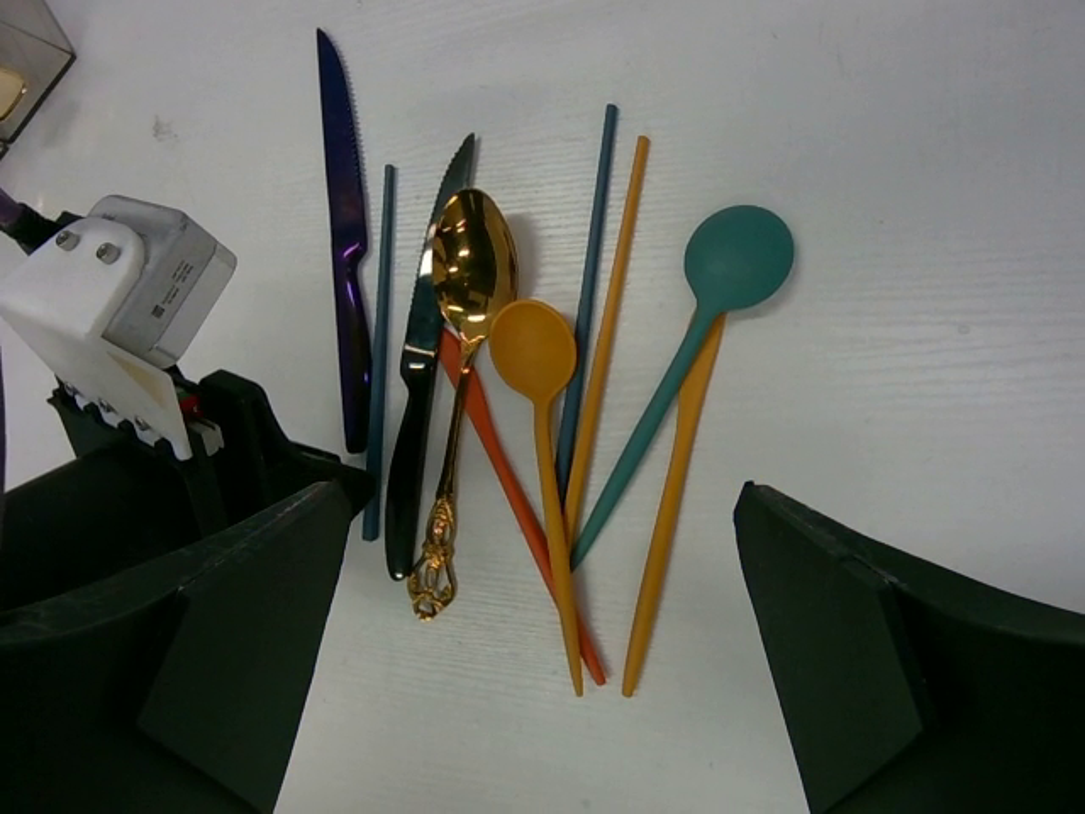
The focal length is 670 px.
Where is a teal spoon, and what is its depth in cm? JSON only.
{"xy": [740, 253], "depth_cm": 26.3}
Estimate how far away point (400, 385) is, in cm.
32.8
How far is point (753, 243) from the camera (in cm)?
26.2
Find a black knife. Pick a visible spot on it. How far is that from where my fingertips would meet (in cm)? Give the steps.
Where the fingertips would meet: at (536, 498), depth ≈ 14.9 cm
Black knife: at (336, 111), depth ≈ 33.1 cm
Forward = object depth - fingertip depth = 33.1 - 14.9 = 18.2 cm
Right of the fingertips ≈ -10.0 cm
Down from the fingertips ≈ -16.7 cm
Distance = √(forward² + right² + down²) = √(18.2² + (-10.0)² + (-16.7)²) = 26.6 cm
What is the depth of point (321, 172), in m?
0.339
